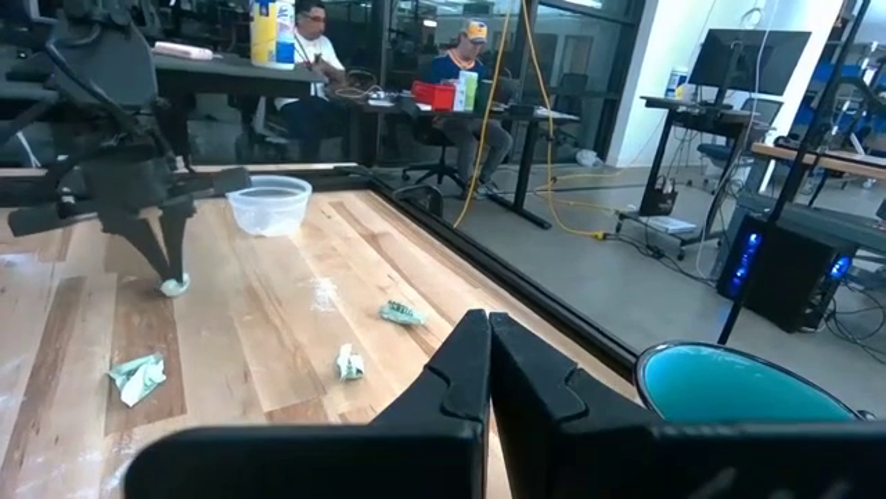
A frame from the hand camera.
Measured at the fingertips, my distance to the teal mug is 19.9 cm.
